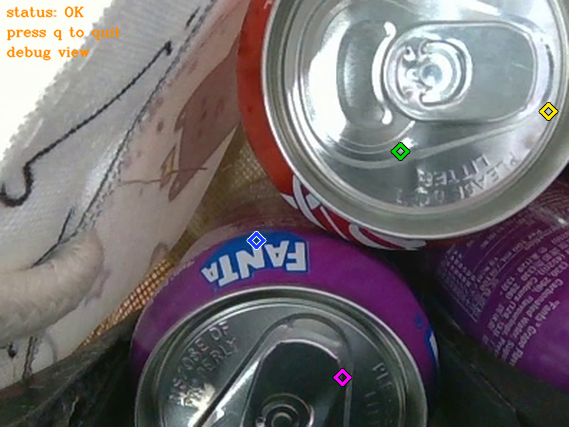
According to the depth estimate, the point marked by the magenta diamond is 0.10 m from the camera.
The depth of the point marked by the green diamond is 0.09 m.
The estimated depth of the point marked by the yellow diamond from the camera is 0.09 m.
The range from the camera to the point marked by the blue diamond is 0.11 m.
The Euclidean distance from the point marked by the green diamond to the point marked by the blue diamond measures 0.03 m.
